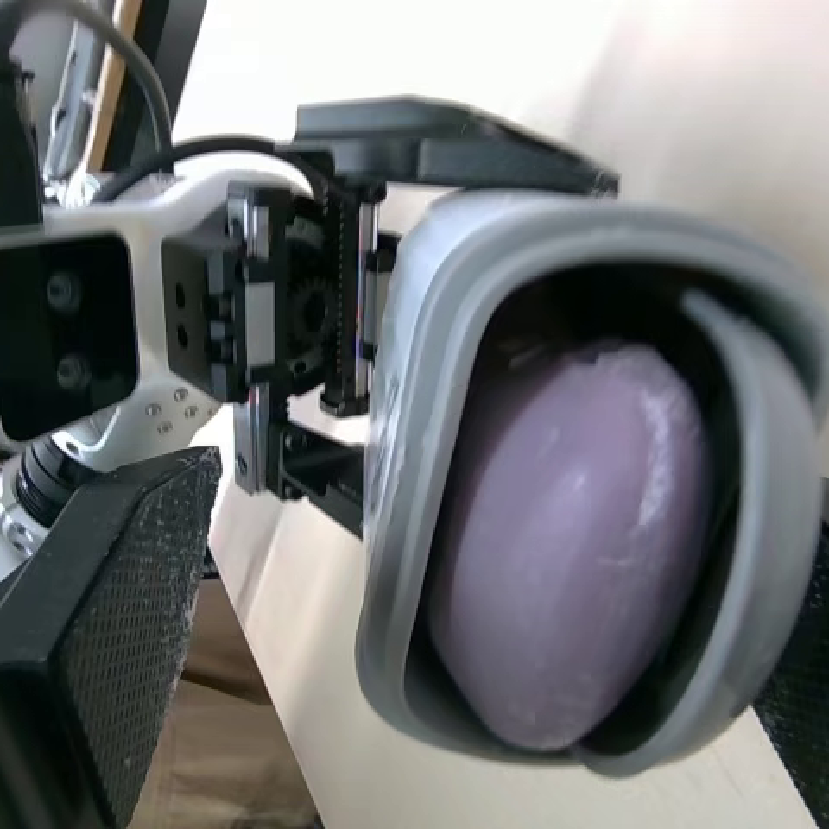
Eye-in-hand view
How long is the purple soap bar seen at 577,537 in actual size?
Roughly 4.1 cm.

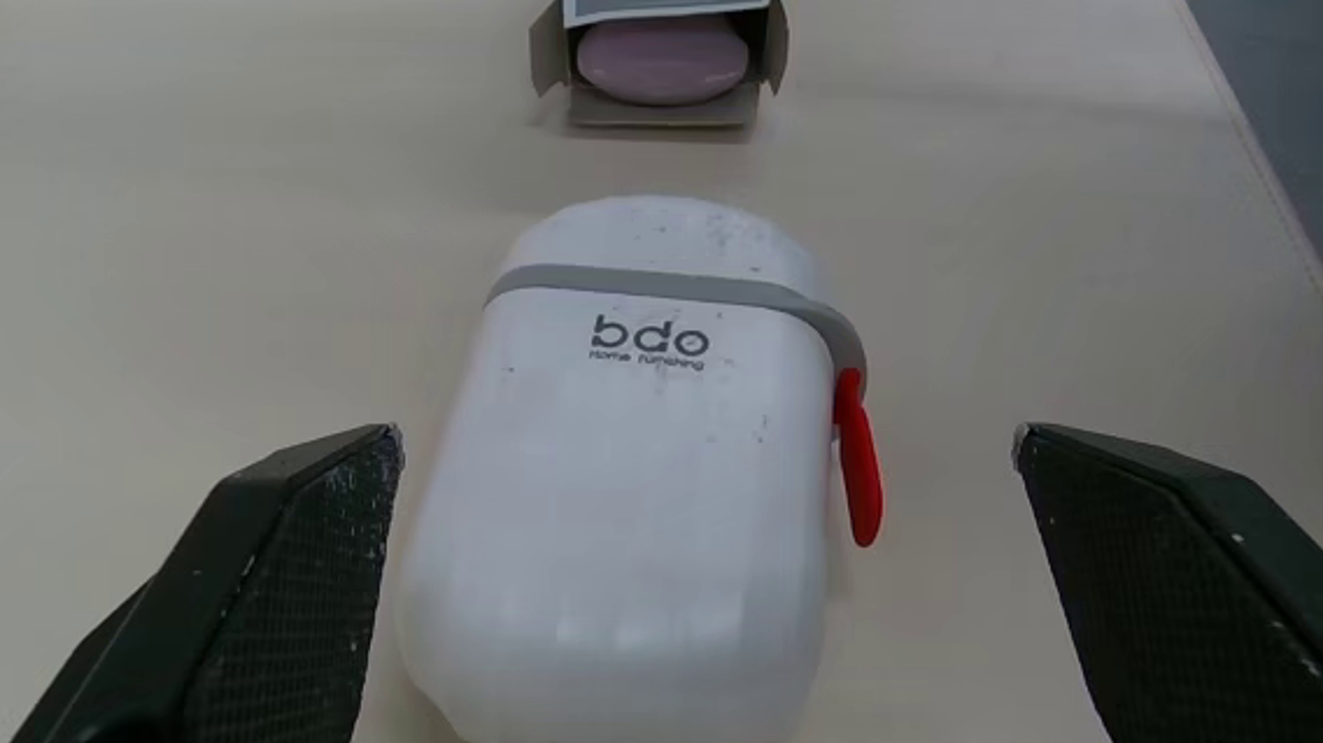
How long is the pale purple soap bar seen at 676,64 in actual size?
Roughly 4.7 cm.

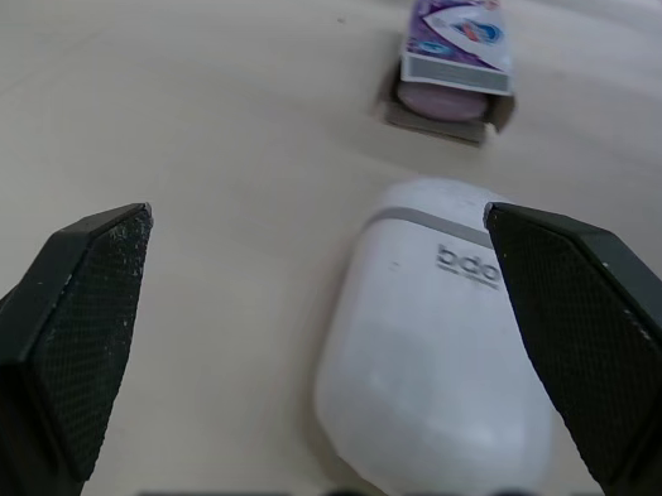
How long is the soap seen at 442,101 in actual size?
Roughly 4.7 cm.

